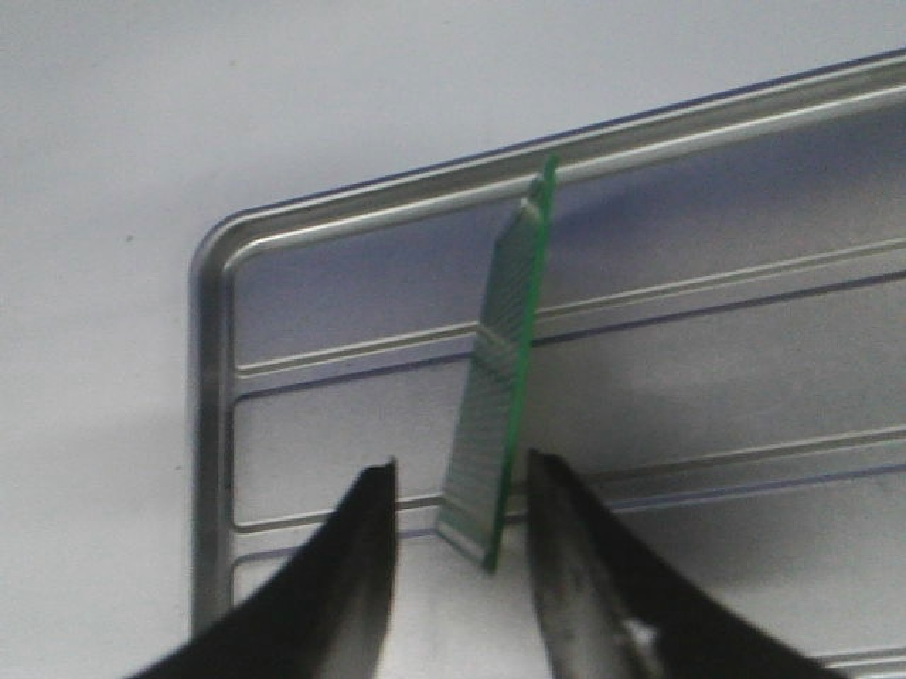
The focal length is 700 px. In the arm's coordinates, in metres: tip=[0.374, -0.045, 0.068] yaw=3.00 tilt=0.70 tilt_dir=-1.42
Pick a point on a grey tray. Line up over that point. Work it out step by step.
Grey tray: at (718, 360)
Going straight down, the gripper lands at: (490, 518)
Error right in the picture ≈ 0.050 m
Error up in the picture ≈ 0.038 m
Picture right, in the arm's axes = (cos(yaw), sin(yaw)) = (cos(3.00), sin(3.00)) = (-0.990, 0.141)
Picture up, in the arm's axes = (-sin(yaw), cos(yaw)) = (-0.141, -0.990)
Move = error right × picture right + error up × picture up = 0.050 × (-0.990, 0.141) + 0.038 × (-0.141, -0.990) = (-0.055, -0.031) m
New position = tip + move = (0.374, -0.045) + (-0.055, -0.031) = (0.319, -0.076) m
Length of the move = √((-0.055)² + (-0.031)²) = 0.063 m
Lined up to begin with (within 0.02 m)? 0.063 ≥ 0.02, so no
